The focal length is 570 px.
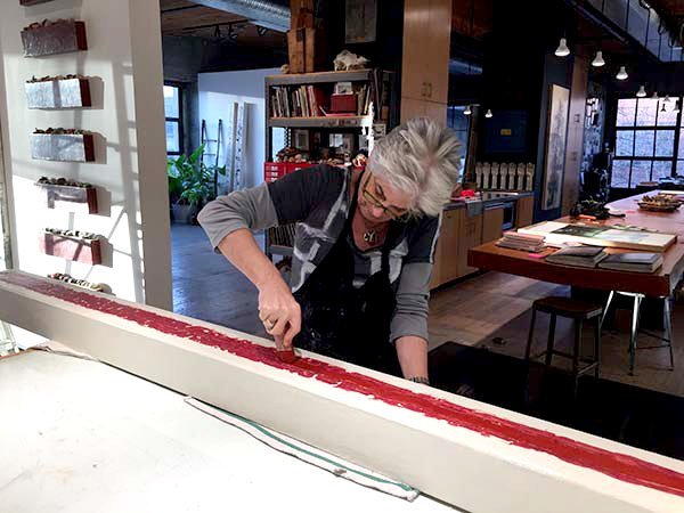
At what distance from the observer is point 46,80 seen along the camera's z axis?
337 centimetres

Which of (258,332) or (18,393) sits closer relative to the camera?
(18,393)

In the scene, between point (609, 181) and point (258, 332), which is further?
point (609, 181)

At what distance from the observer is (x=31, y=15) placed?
138 inches

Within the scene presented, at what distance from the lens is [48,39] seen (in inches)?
129

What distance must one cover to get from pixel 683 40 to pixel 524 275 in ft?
26.1

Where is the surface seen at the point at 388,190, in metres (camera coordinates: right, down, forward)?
(0.12, -0.17, 1.49)

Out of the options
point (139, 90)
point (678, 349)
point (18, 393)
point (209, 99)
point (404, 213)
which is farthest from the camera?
point (209, 99)

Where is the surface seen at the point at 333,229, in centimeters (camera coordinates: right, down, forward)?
(-2, -8, 167)

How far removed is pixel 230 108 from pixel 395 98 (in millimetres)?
5854

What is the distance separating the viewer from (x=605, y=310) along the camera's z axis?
4340mm

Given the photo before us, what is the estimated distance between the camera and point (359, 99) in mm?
5000

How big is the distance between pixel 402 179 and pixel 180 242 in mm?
7492

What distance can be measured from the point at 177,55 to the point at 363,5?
617 cm

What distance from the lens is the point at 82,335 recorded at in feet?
5.14

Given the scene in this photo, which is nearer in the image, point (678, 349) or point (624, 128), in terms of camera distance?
point (678, 349)

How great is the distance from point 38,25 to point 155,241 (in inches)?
59.0

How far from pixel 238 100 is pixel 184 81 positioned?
1.32 metres

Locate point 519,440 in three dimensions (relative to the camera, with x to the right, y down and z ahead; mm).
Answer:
(287, 298, 928)

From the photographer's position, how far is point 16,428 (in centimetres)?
117

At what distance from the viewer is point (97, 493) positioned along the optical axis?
0.97m

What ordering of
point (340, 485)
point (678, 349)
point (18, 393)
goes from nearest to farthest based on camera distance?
point (340, 485) < point (18, 393) < point (678, 349)

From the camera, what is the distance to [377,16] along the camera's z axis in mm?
5156
